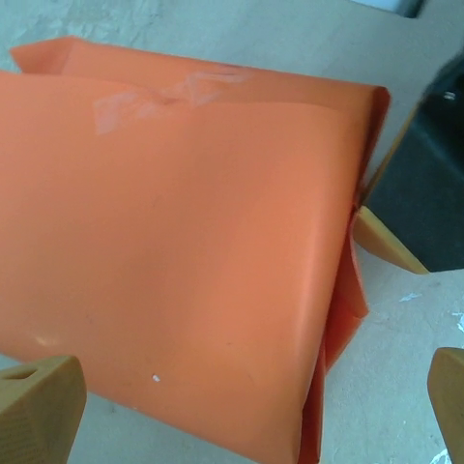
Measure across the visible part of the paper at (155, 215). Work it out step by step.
True span: about 14.8 cm
Endpoints: (125, 405), (180, 58)
Span in pixels = sqrt((180 - 125)^2 + (405 - 58)^2) = 351 px
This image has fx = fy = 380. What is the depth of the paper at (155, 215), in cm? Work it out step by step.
Distance = focal length * true span / span in pixels = 380 * 14.8 / 351 = 16.0 cm
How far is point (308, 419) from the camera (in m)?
0.133
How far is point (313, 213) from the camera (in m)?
0.137
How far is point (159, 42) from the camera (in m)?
0.269
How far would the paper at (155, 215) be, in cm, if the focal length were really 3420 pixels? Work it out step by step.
Distance = focal length * true span / span in pixels = 3420 * 14.8 / 351 = 144.2 cm
